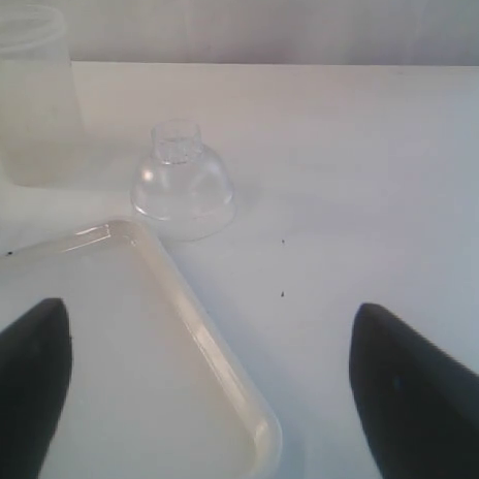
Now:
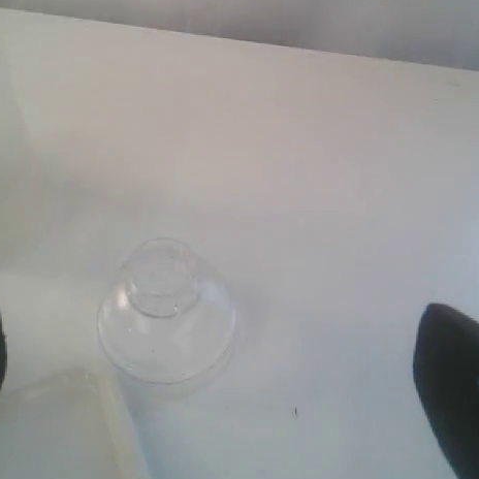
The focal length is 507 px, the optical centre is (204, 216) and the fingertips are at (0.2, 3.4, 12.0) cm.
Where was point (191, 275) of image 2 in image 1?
[197, 131]
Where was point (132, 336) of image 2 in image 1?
[157, 198]
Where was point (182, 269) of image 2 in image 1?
[190, 129]
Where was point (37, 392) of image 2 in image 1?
[86, 230]
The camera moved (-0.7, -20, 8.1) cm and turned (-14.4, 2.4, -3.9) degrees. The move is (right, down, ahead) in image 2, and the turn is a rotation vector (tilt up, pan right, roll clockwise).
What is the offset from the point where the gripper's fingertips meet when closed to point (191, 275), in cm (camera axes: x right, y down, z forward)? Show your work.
Match in image 1: (197, 131)
Lens distortion: small
Without the rotation = (197, 131) rotated by (14.4, -2.4, 3.9) degrees = (185, -10)
Disparity in y = -10 - 275 = -285 px
Pixels from centre = -10 - 216 = -226 px
Depth = (focal length * move down - pixels from centre * move ahead) / disparity = (507 * (-20) - (-226) * 8.1) / (-285) = (-10140 - (-1830.6)) / (-285) = -8309.4 / (-285) = 29.2 cm
Right of the camera = (x - centre x) * depth / focal length = (191 - 204) * 29.2 / 507 = -0.7 cm
Down from the camera = (y - centre y) * depth / focal length = (275 - 216) * 29.2 / 507 = 3.4 cm
Offset = (right, down, depth) - fingertips = (-0.7, 3.4, 29.2) - (0.2, 3.4, 12.0) = (-0.9, 0.0, 17.2) cm
If I closed now, would that point be between the fingertips? no
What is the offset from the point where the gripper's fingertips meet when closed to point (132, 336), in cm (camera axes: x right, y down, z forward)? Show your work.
Match in image 1: (157, 198)
Lens distortion: small
Without the rotation = (157, 198) rotated by (14.4, -2.4, 3.9) degrees = (139, 62)
Disparity in y = 62 - 336 = -274 px
Pixels from centre = 62 - 216 = -154 px
Depth = (focal length * move down - pixels from centre * move ahead) / disparity = (507 * (-20) - (-154) * 8.1) / (-274) = (-10140 - (-1247.4)) / (-274) = -8892.6 / (-274) = 32.5 cm
Right of the camera = (x - centre x) * depth / focal length = (132 - 204) * 32.5 / 507 = -4.6 cm
Down from the camera = (y - centre y) * depth / focal length = (336 - 216) * 32.5 / 507 = 7.7 cm
Offset = (right, down, depth) - fingertips = (-4.6, 7.7, 32.5) - (0.2, 3.4, 12.0) = (-4.8, 4.3, 20.5) cm
If I closed now, would that point be between the fingertips? no
